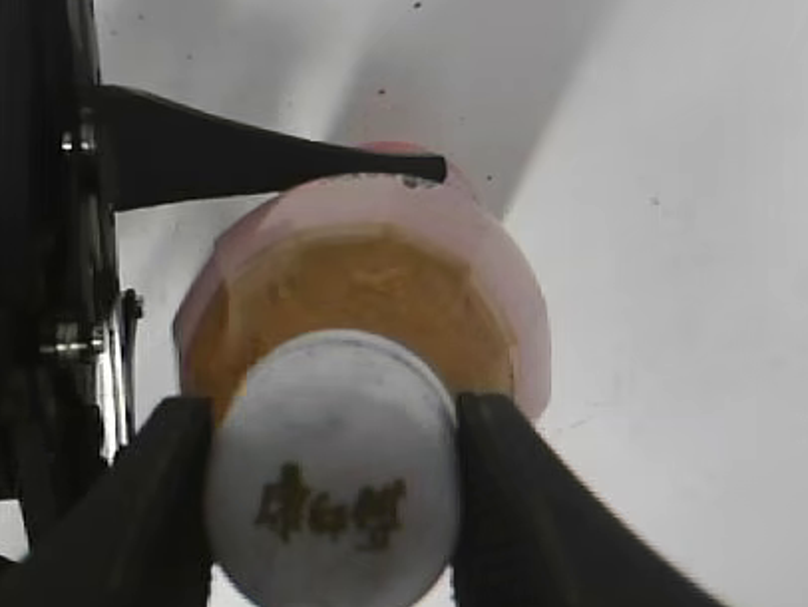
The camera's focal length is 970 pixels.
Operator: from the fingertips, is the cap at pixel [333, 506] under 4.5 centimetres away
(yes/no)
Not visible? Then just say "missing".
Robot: Yes
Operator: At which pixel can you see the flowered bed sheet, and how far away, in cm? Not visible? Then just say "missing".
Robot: missing
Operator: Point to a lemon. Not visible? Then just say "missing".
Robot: missing
